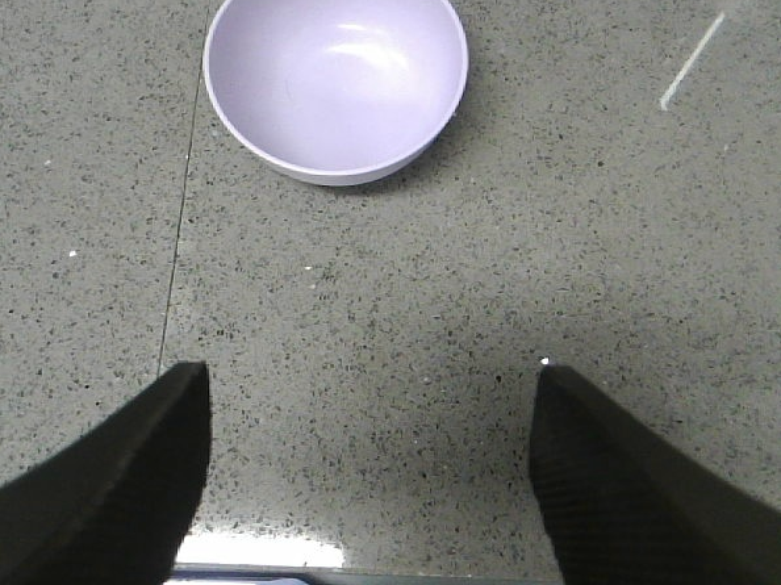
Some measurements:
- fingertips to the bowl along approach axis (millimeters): 292
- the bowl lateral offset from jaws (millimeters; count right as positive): -22
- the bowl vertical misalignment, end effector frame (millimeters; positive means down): -36
